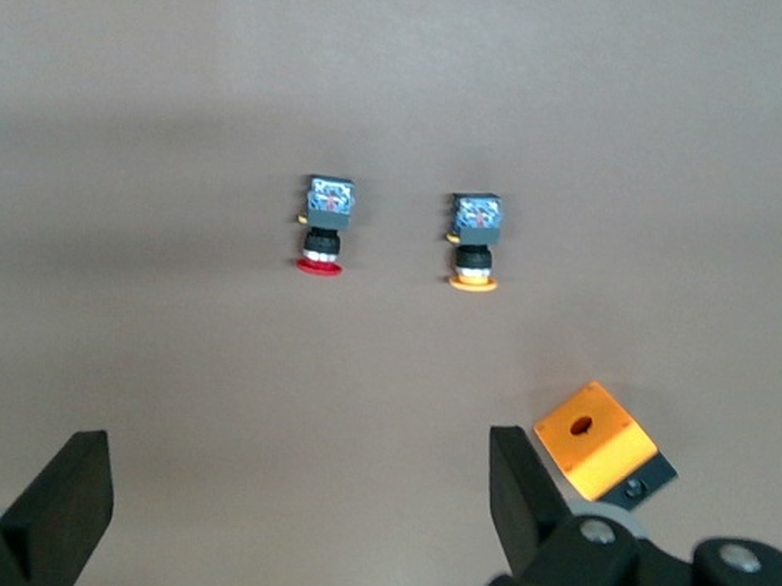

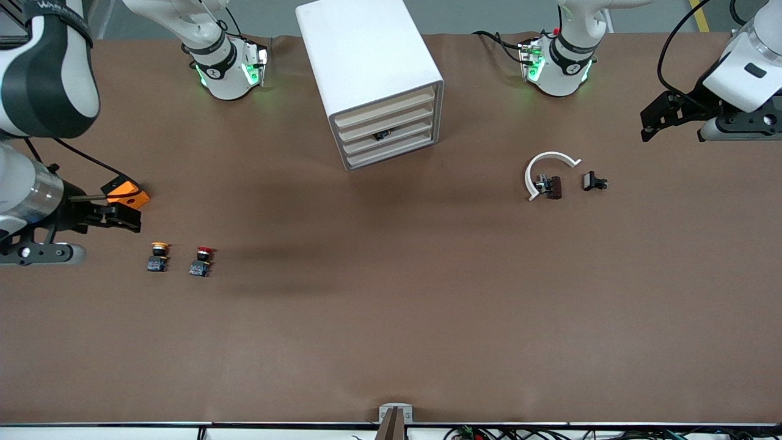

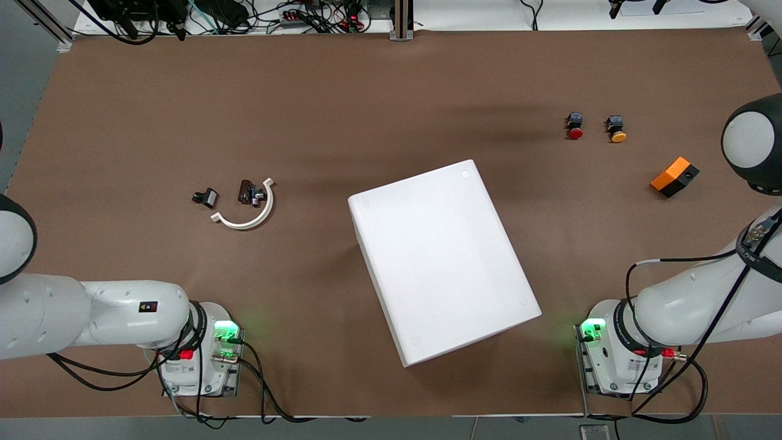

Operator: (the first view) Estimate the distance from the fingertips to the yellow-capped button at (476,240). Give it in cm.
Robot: 37.2 cm.
